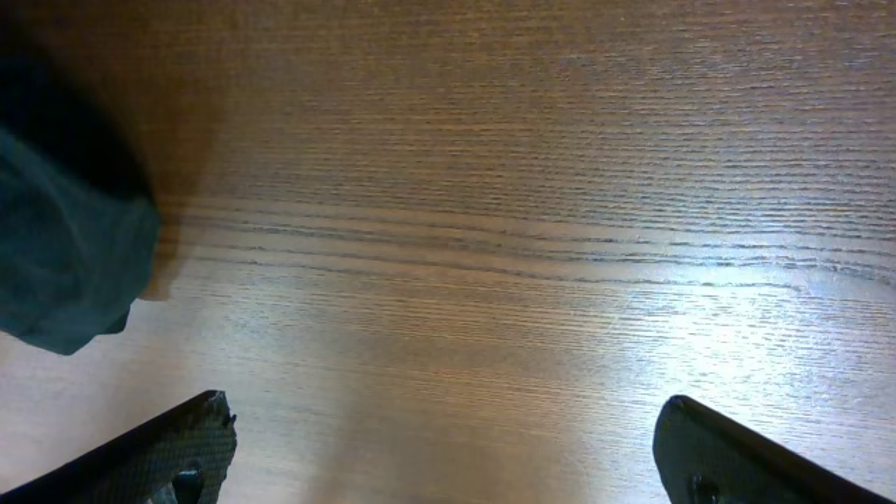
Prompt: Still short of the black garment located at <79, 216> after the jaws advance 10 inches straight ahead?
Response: no

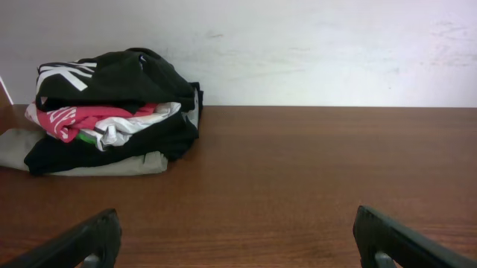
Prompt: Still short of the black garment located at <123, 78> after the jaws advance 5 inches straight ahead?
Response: yes

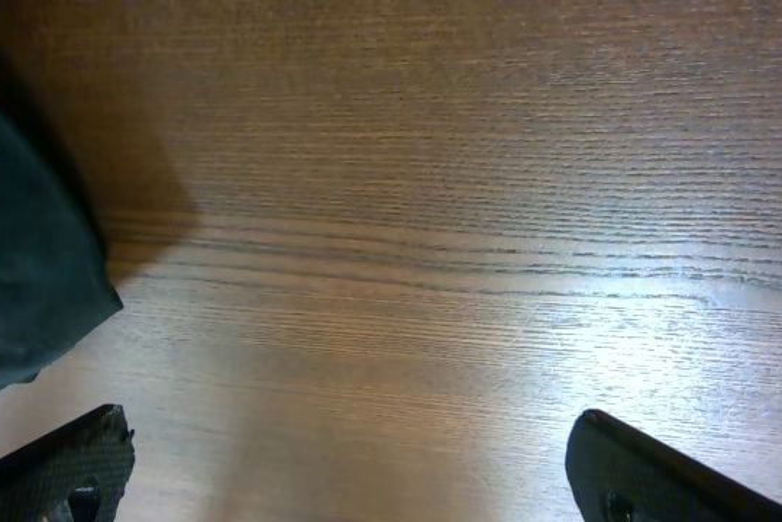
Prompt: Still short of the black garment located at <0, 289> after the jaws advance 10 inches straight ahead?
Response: no

